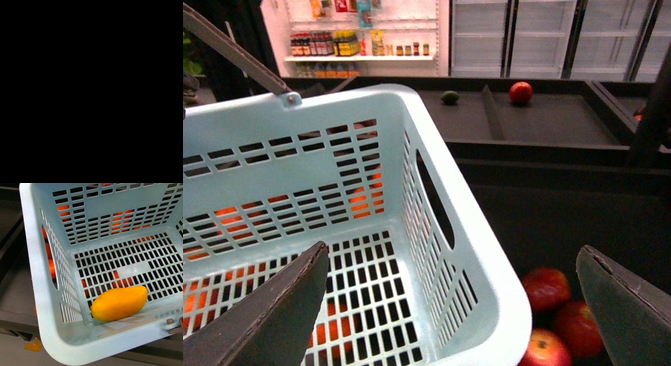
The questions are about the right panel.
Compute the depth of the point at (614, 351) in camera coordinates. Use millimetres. That's 84 millimetres.
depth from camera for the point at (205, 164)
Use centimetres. 30.6 centimetres.
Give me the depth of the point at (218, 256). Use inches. It's 15.0 inches away.
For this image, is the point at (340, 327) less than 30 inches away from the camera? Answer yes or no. yes
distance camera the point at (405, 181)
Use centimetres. It's about 35.9 centimetres away.
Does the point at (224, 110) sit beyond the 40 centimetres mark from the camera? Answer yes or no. no
